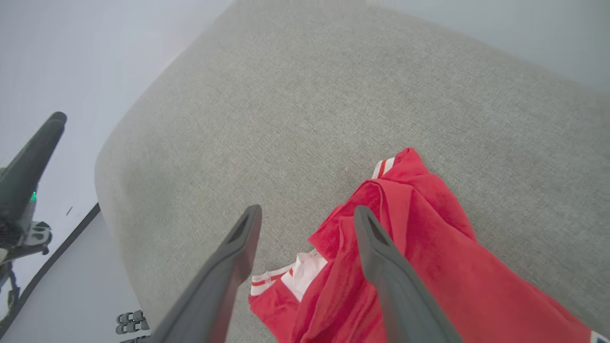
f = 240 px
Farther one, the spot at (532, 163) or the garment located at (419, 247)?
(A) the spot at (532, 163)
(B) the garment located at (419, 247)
A
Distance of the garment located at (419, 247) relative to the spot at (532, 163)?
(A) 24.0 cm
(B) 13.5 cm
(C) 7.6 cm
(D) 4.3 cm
B
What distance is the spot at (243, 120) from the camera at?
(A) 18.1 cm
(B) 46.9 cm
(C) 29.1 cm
C
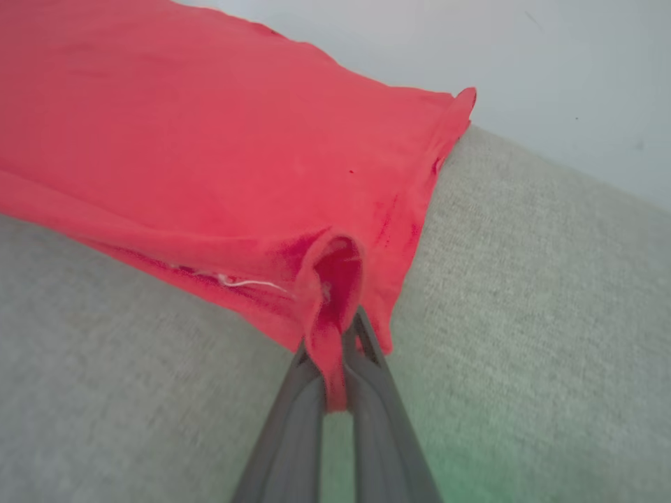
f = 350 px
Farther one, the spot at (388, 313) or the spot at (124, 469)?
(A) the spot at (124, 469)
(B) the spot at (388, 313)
B
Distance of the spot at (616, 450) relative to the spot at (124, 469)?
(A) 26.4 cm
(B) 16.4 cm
B
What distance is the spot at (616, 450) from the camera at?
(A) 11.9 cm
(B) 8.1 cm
A
